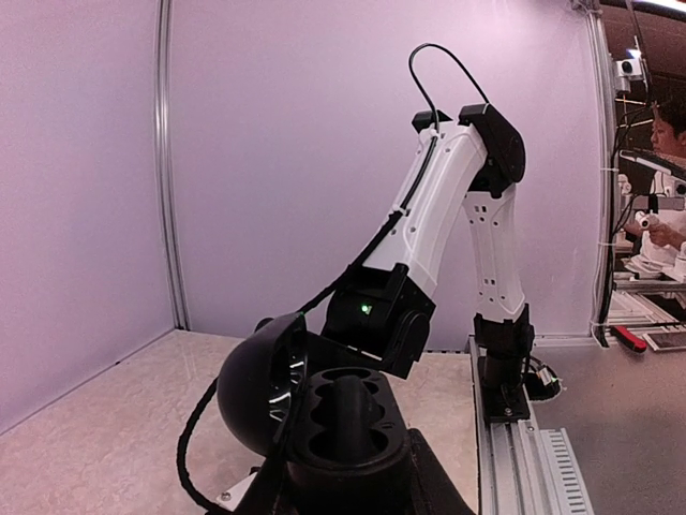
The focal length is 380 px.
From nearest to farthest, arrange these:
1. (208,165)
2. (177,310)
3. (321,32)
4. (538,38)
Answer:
(538,38) < (321,32) < (208,165) < (177,310)

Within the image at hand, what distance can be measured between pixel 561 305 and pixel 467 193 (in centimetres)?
45.2

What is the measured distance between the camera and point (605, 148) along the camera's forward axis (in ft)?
2.019

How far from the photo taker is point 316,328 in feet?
2.743

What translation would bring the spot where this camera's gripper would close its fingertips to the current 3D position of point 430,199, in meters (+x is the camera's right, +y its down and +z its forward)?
(0.075, -0.103, 0.236)

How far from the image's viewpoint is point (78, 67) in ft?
1.913

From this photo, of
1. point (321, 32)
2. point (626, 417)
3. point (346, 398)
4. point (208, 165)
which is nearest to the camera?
point (346, 398)

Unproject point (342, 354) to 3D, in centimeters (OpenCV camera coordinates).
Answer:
(-0.1, 6.9, 26.5)

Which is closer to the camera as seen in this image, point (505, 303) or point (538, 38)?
point (505, 303)

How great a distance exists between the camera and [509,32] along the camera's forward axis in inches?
24.78

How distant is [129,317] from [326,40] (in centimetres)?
76.7

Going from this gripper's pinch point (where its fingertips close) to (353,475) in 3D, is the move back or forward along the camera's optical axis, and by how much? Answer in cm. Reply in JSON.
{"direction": "back", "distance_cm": 3.5}

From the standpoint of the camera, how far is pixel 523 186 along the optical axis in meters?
0.693

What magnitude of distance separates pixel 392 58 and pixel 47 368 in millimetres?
925

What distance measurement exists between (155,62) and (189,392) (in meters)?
0.806

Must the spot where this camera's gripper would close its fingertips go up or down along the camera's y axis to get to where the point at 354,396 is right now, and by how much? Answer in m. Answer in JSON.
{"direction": "up", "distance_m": 0.020}

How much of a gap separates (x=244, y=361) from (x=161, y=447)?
18.75 inches

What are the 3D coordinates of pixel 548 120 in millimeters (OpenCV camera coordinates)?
(409, -275, 651)

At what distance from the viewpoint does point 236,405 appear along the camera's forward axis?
0.101m

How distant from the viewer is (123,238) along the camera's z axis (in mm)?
771

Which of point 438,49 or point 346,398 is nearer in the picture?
point 346,398

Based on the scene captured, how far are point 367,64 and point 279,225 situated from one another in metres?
0.401

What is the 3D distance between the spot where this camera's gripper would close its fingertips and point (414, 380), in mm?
567

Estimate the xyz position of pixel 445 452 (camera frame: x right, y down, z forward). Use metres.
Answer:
(0.130, 0.250, 0.434)

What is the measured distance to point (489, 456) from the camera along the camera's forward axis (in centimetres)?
41.0

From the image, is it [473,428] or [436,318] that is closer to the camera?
[473,428]

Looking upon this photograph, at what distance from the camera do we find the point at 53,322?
571mm
